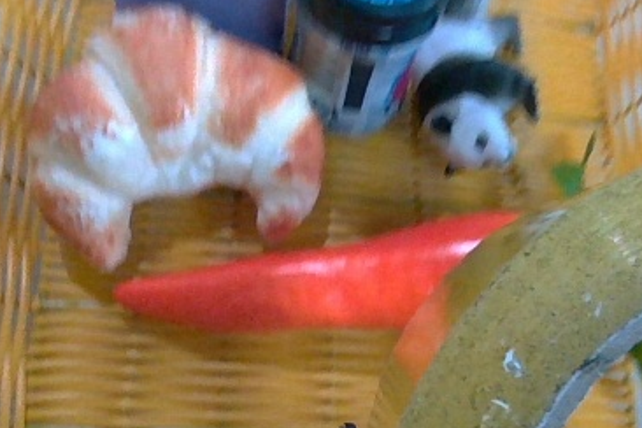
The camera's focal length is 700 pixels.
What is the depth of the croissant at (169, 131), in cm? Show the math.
True size ≈ 9.5 cm
Endpoints: (28, 156), (311, 107)
Size in pixels = √((311 - 28)² + (156 - 107)²) = 287 px
Distance from the camera = focal length · true size / size in pixels = 700 · 9.5 / 287 = 23.2 cm
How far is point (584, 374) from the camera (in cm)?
7.9
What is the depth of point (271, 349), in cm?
25.6
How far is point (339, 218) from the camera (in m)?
0.27
